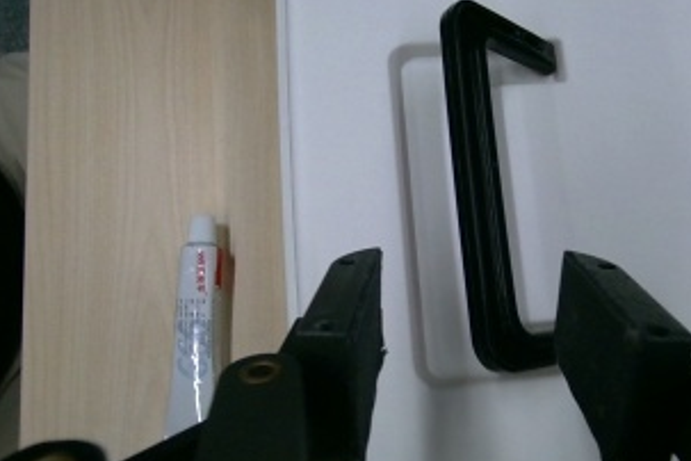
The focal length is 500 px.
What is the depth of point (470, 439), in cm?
14.2
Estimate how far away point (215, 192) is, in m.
0.292
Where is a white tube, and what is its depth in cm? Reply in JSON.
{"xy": [199, 325], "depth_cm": 26.2}
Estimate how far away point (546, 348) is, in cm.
14.0
